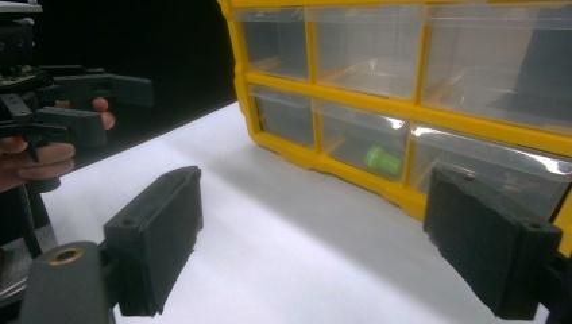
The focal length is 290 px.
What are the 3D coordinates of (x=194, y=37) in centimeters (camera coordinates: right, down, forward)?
(-16.9, -23.3, 54.4)

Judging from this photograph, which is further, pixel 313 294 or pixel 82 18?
pixel 82 18

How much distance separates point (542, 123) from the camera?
202mm

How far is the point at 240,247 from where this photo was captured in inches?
12.06

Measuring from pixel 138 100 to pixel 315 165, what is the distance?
0.219 meters

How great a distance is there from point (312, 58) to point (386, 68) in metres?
0.087

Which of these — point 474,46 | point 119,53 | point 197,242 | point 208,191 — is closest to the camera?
point 474,46

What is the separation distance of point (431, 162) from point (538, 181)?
0.080 m

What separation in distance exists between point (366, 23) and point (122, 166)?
16.46 inches

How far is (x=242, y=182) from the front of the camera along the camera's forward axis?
40.0 cm

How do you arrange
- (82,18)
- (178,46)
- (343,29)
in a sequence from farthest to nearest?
1. (178,46)
2. (82,18)
3. (343,29)

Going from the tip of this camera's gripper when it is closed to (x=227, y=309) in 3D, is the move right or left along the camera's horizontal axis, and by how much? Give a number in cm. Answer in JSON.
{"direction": "left", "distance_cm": 5.9}

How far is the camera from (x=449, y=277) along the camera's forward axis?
9.83 inches

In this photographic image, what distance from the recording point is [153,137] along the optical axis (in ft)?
1.826

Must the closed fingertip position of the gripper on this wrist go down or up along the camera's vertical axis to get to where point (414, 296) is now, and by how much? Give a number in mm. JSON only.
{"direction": "down", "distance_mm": 104}

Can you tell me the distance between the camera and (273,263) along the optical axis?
284mm

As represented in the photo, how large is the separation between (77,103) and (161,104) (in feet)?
0.926

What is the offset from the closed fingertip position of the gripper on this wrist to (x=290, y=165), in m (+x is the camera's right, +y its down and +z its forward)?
(-0.001, -0.002, 0.307)

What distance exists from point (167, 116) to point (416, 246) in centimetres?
48.1

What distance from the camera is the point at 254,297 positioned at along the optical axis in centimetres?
25.7

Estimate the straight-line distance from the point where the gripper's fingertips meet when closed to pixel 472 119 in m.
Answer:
0.187

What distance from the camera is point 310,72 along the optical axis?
0.331 meters

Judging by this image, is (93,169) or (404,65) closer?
(404,65)

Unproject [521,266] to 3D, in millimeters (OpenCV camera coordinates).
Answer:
(49, 22, 61)

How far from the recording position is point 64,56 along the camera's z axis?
428 mm

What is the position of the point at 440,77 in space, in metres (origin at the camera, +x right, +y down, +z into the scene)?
(0.128, -0.069, 0.240)

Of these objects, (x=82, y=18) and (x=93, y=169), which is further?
(x=93, y=169)
